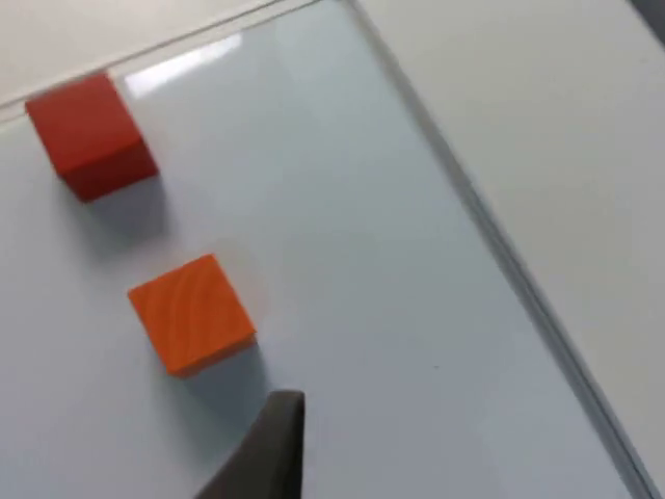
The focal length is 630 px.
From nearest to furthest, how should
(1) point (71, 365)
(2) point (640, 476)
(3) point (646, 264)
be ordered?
(1) point (71, 365) → (2) point (640, 476) → (3) point (646, 264)

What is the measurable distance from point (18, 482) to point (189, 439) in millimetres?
92

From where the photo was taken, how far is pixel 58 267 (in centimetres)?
37.4

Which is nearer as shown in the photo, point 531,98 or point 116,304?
point 116,304

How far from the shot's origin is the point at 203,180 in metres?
0.398

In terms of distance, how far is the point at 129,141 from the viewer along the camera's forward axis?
0.346 m

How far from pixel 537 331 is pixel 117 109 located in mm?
283

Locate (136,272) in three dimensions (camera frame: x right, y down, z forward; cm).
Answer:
(-11.6, 0.3, 37.9)

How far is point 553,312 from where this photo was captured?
40.8cm

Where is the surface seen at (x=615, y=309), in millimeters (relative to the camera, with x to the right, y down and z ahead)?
(186, 27, 419)

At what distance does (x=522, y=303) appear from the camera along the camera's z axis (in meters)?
0.406

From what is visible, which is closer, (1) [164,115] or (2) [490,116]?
(1) [164,115]

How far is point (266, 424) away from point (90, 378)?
0.962 feet

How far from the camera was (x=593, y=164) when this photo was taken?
1.453 feet

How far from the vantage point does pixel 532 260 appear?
0.416m

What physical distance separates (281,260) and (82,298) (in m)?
0.118

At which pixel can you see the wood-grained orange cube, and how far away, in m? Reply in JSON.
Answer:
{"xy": [191, 312], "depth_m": 0.318}

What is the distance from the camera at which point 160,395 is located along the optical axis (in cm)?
36.3
